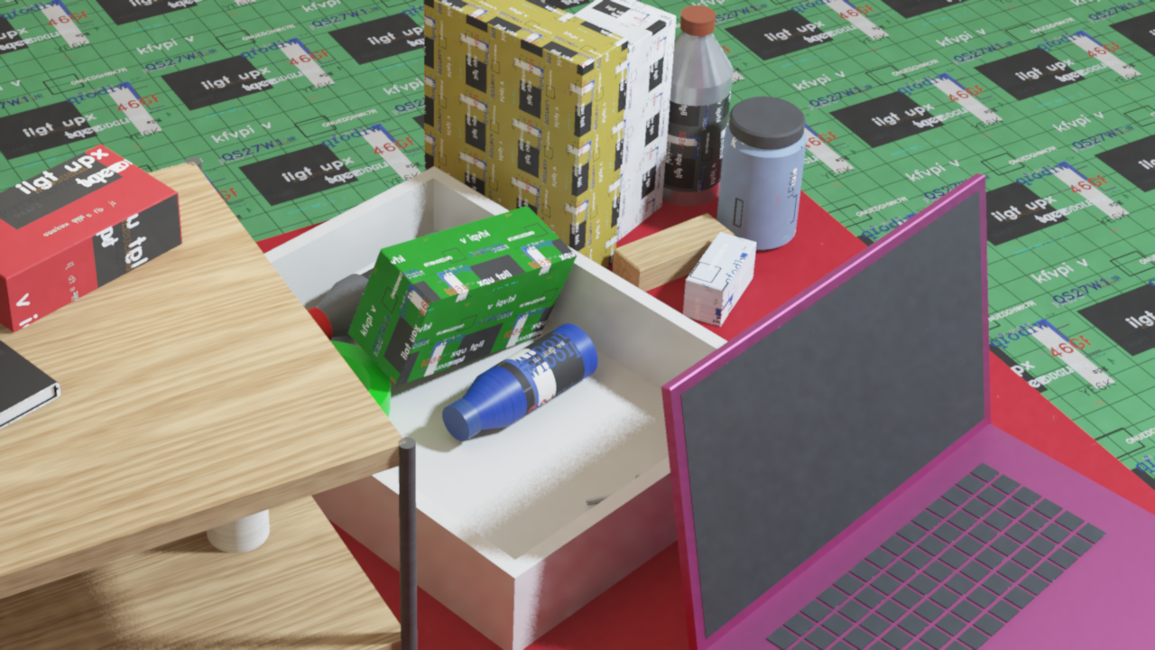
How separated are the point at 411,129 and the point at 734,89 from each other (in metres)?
0.582

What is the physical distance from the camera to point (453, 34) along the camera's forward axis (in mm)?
1841

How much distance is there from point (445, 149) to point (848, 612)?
56.7 centimetres

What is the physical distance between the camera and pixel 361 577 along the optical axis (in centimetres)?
138.0

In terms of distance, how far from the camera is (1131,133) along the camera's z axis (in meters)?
3.899

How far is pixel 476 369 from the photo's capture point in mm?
1806

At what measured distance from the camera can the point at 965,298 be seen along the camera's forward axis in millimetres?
1683

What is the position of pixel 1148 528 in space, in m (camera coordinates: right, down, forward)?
(0.424, 0.151, 1.673)

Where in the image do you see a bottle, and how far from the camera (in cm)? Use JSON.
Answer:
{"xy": [697, 111], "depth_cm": 194.5}

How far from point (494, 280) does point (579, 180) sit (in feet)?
0.477

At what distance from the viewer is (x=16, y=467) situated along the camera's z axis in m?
1.220

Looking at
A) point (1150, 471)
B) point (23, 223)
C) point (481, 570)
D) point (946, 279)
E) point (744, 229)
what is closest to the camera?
point (23, 223)

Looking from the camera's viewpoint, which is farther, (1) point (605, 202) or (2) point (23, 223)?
(1) point (605, 202)

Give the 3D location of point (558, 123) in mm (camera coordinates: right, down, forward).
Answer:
(-16, -162, 1810)

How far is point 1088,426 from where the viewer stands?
10.714ft

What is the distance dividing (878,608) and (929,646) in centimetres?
4.8

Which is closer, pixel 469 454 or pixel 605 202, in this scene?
pixel 469 454

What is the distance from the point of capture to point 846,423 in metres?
1.610
